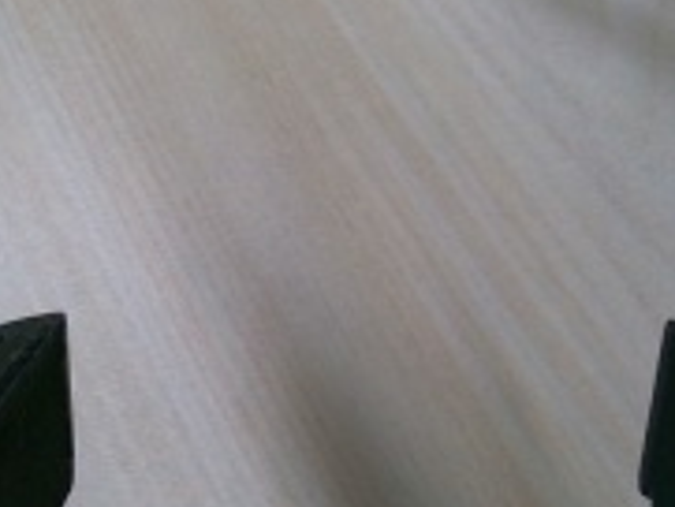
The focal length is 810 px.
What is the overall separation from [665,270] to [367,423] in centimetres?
5.7

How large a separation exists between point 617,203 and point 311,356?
0.059 m

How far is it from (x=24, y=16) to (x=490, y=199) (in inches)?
3.80

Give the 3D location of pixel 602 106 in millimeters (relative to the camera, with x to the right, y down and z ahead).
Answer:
(46, -25, 146)

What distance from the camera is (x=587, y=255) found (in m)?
0.142

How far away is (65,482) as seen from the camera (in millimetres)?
91

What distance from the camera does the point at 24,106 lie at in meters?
0.155

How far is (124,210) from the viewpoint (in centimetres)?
15.0

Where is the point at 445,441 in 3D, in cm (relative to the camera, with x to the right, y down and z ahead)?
(1.8, 3.3, 14.0)

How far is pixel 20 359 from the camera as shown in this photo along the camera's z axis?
8.2 centimetres

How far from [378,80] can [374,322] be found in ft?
0.144

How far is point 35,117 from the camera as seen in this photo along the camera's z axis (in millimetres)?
154

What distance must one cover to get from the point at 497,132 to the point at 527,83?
0.033 feet

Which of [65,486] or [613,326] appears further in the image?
[613,326]

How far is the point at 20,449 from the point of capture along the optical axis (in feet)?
0.259

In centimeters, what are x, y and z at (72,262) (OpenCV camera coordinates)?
(-5.0, 0.2, 15.0)

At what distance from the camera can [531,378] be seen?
140 millimetres

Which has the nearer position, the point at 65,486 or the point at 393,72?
the point at 65,486

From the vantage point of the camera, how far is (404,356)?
142 millimetres
